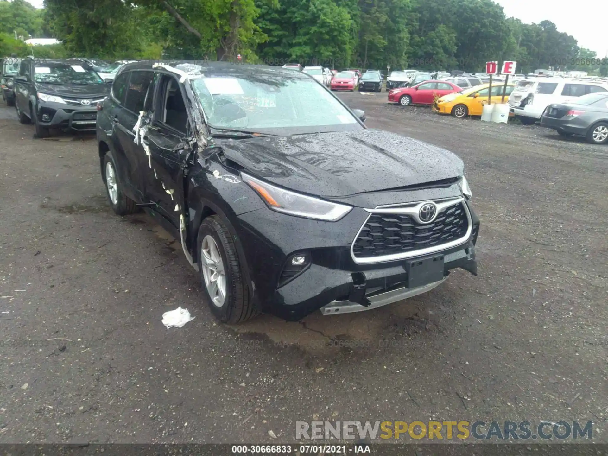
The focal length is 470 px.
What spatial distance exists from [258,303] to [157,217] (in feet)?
6.90

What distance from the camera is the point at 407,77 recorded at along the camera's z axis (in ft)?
126

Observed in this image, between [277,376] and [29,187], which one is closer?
[277,376]

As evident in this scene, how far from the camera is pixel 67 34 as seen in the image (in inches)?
1019

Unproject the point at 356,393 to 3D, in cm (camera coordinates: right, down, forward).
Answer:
(33, 103, 292)

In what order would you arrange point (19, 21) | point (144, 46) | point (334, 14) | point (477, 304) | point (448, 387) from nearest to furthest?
point (448, 387) < point (477, 304) < point (144, 46) < point (334, 14) < point (19, 21)

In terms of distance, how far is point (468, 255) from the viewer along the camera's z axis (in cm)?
344

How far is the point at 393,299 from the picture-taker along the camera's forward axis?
319cm

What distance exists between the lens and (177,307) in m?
3.88

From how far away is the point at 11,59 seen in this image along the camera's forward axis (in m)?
18.8

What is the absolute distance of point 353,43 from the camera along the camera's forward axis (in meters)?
54.3

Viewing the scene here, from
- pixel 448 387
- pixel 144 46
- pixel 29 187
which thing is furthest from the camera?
pixel 144 46

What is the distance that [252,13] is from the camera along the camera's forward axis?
49.4ft

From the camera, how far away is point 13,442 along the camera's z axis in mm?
2496

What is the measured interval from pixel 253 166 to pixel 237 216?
14.6 inches

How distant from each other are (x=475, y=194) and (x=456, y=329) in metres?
4.21

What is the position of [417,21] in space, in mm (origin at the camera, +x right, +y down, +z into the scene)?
(17605, -31905, 72312)

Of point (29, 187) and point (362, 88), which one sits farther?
point (362, 88)

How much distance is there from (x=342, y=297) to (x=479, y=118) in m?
18.2

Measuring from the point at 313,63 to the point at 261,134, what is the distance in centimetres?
4949

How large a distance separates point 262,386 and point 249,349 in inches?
16.0

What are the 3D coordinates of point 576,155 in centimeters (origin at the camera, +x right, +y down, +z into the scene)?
(651, -175, 1118)

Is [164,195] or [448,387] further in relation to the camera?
[164,195]
